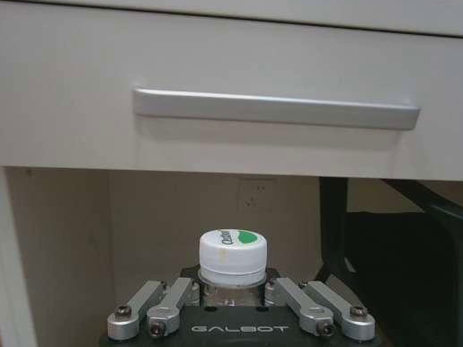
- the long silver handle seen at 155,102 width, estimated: 0.019 meters.
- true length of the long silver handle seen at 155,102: 0.221 meters.
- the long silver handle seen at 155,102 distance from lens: 0.254 meters.
